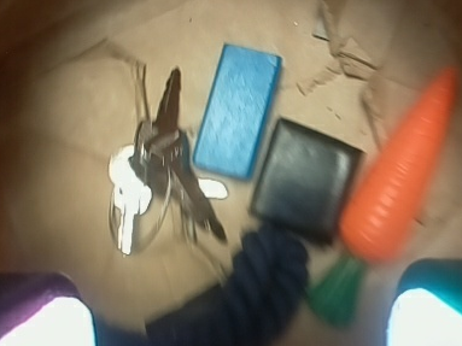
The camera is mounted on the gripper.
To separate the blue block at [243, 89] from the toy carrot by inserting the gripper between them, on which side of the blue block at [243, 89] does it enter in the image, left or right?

right

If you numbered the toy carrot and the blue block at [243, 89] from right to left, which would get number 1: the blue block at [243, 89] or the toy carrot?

the toy carrot

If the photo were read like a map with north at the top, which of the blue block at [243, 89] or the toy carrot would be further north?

the blue block

